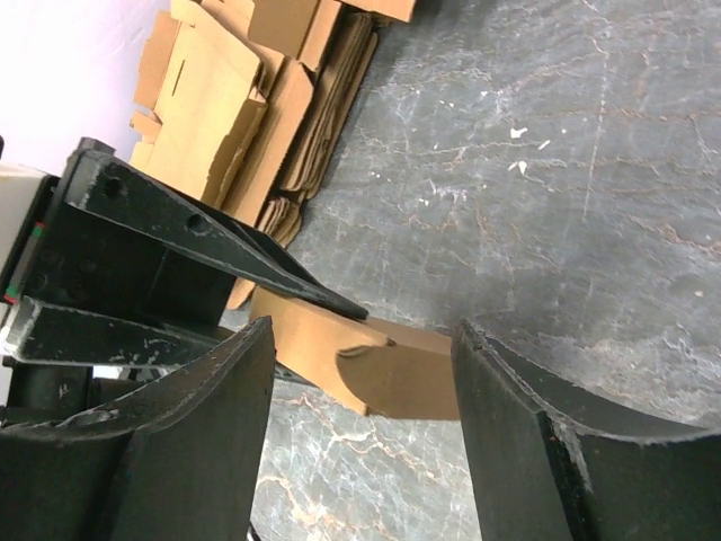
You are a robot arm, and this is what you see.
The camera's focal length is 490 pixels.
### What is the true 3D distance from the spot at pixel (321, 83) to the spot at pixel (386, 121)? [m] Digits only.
0.07

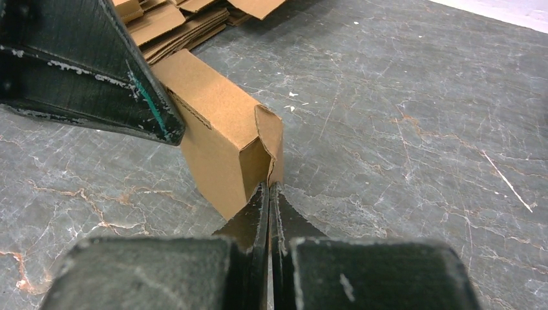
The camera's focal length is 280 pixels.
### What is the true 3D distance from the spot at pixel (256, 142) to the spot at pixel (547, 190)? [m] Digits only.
0.28

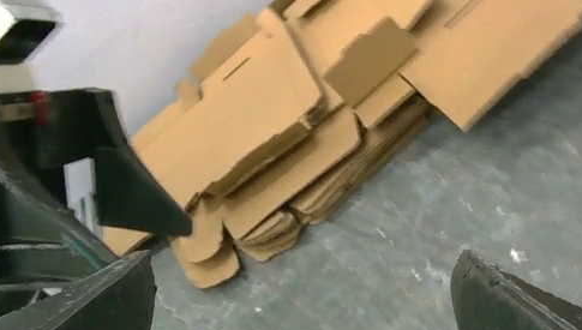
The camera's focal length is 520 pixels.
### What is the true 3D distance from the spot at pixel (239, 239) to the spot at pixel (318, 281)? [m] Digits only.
0.10

